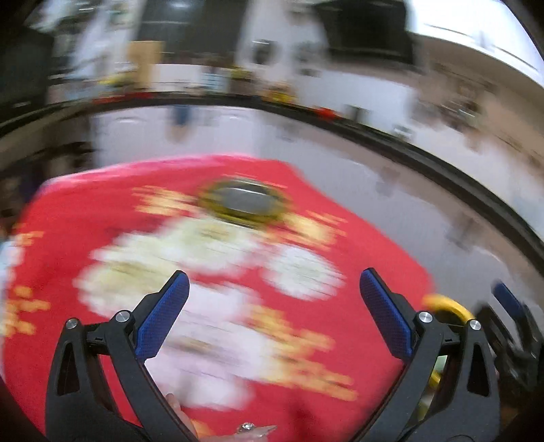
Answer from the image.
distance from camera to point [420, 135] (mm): 1033
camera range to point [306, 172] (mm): 1219
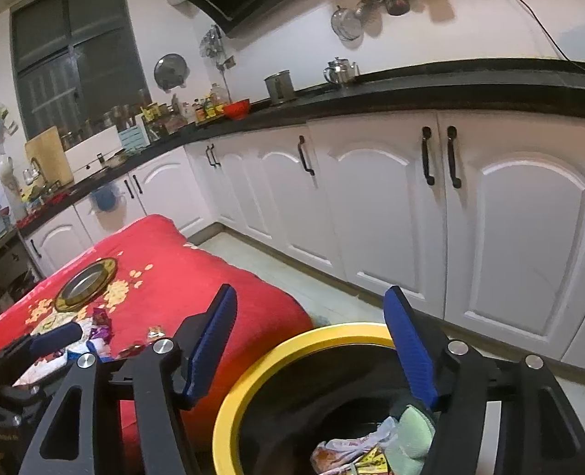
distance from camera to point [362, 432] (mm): 391
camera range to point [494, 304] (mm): 552
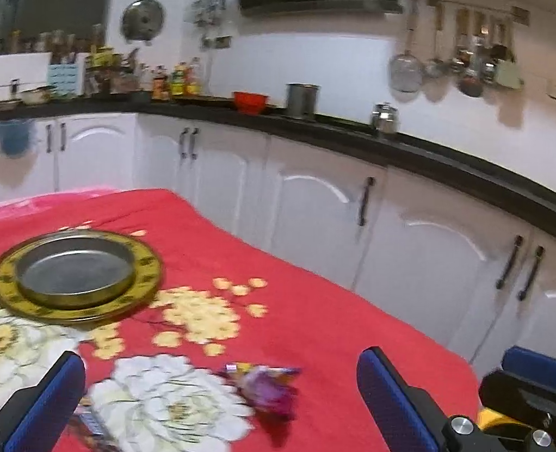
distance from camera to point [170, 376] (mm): 228
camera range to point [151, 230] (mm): 448
